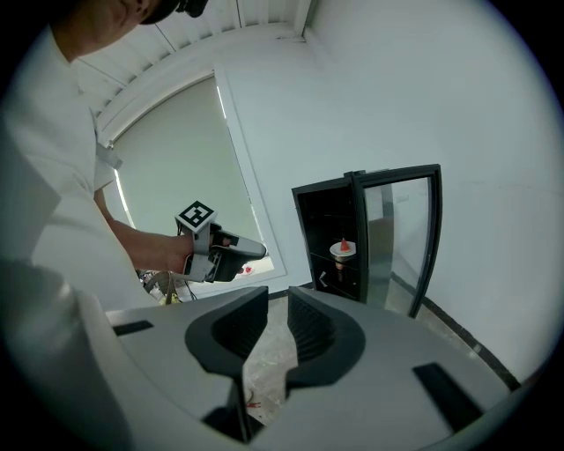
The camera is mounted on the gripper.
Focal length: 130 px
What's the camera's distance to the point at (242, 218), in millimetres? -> roughly 1206 mm
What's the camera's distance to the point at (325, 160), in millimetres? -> roughly 1005 mm
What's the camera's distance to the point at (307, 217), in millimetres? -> roughly 723 mm
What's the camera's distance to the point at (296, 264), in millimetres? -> roughly 1254 mm
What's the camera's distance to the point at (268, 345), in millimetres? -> roughly 851 mm
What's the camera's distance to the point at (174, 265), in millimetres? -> roughly 206 mm
